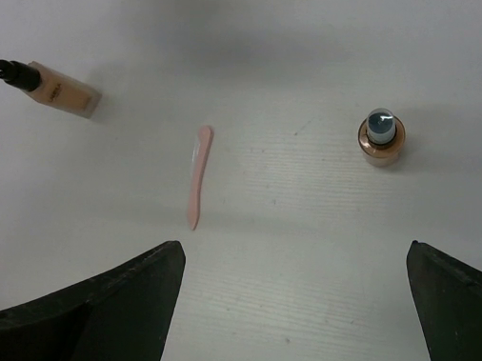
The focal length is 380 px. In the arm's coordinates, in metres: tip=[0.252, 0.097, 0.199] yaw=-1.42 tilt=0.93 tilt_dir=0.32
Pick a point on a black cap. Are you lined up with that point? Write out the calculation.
Black cap: at (20, 75)
Spot straight below the gripper: (345, 231)
Error right in the image ≈ -0.280 m
Error up in the image ≈ 0.143 m
Image right, in the arm's axes = (cos(yaw), sin(yaw)) = (cos(-1.42), sin(-1.42)) = (0.150, -0.989)
Image up, in the arm's axes = (-sin(yaw), cos(yaw)) = (0.989, 0.150)
Move = error right × image right + error up × image up = -0.280 × (0.150, -0.989) + 0.143 × (0.989, 0.150) = (0.099, 0.298) m
Goal = tip + move = (0.252, 0.097) + (0.099, 0.298) = (0.351, 0.395) m
Length of the move = √(0.099² + 0.298²) = 0.314 m
Lined up (within 0.02 m)? 0.314 ≥ 0.02, so no
